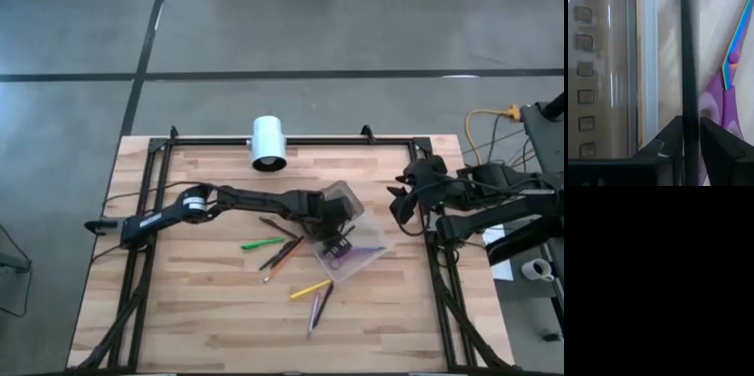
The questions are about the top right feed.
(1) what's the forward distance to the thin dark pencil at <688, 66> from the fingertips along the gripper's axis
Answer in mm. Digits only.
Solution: 31
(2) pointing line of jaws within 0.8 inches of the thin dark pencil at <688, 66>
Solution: no
